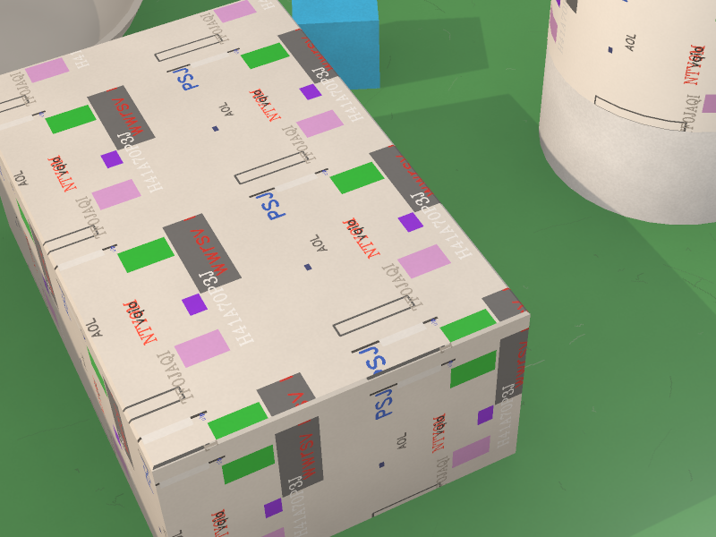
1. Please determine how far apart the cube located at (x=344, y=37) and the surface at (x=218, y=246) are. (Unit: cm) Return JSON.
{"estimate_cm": 14.6}
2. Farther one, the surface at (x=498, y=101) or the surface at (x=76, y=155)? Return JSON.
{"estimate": "surface at (x=498, y=101)"}
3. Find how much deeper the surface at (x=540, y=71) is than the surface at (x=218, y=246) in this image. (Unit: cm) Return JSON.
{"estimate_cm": 14.3}
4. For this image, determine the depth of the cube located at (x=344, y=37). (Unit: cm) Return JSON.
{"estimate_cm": 46.5}
